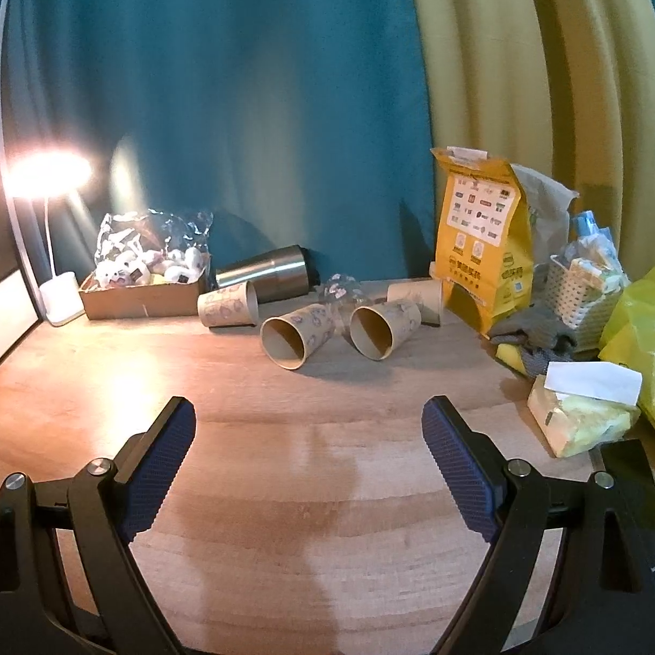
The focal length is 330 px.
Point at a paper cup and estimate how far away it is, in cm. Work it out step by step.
Position in the image: (281, 345)
Edges: (264, 349), (334, 327)
Size in the image = √((334 - 264)² + (349 - 327)²) = 73 px
Actual size ≈ 9.9 cm
Distance from the camera = focal length × actual size / size in the image = 330 × 9.9 / 73 = 44.8 cm
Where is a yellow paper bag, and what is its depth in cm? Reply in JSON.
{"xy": [484, 265], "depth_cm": 40.5}
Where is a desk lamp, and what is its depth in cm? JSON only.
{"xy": [49, 173], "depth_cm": 41.1}
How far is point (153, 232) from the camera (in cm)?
55.3
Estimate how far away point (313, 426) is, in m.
0.336
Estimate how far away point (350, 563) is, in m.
0.201
